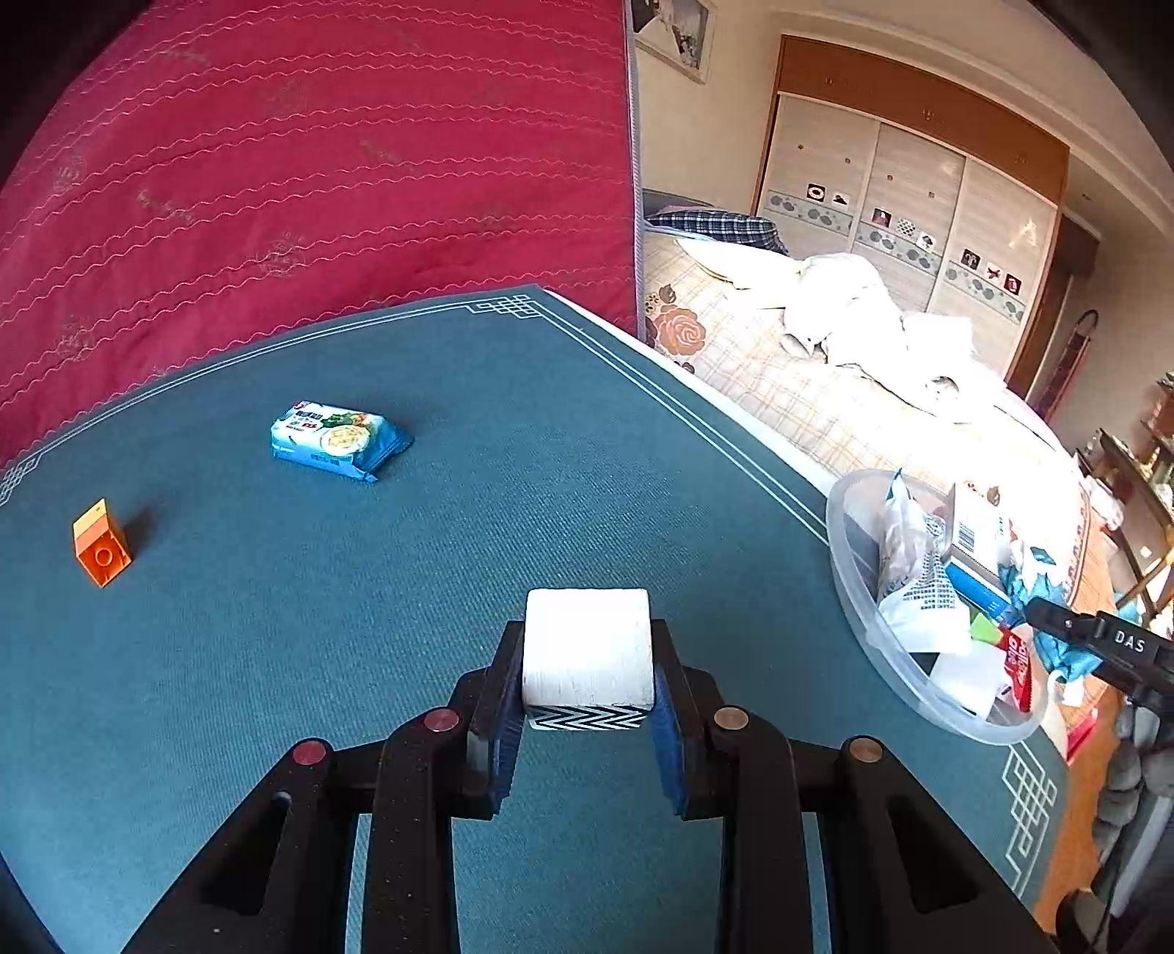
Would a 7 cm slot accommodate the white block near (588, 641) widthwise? yes
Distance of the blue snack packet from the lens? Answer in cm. approximately 24.1 cm
